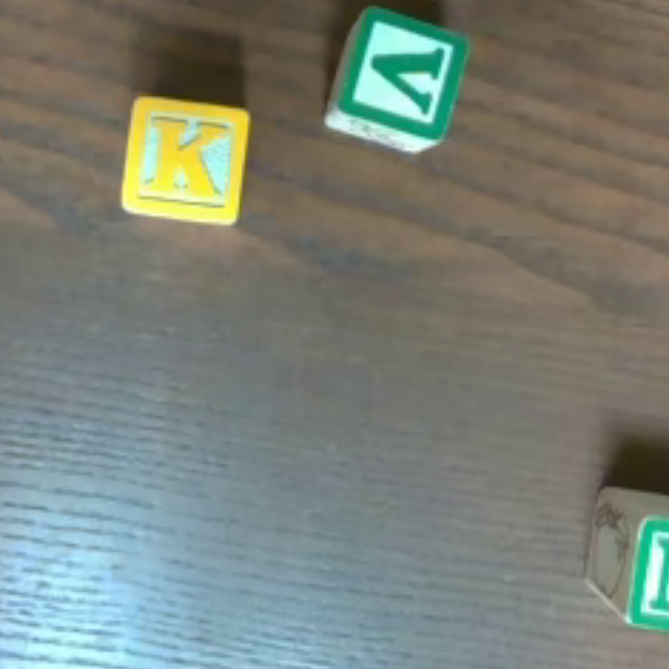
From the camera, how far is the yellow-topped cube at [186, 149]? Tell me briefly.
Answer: The depth of the yellow-topped cube at [186, 149] is 24.0 centimetres.
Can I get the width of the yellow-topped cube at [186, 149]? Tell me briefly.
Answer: Side to side, the width of the yellow-topped cube at [186, 149] is about 2.9 centimetres.
